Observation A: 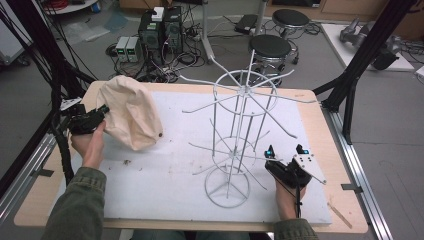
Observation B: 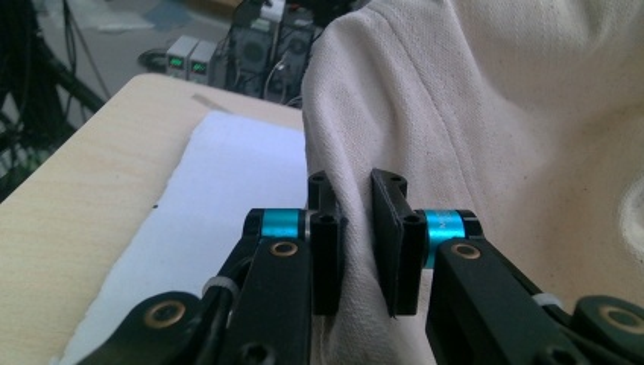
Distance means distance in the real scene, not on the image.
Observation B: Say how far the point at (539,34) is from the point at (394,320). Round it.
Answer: 6 inches
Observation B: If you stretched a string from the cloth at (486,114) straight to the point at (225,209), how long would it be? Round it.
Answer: 7 inches
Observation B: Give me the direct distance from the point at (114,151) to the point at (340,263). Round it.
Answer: 11 inches
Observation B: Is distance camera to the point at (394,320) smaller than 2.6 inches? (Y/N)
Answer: N
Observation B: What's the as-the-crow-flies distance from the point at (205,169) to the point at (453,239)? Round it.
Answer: 9 inches
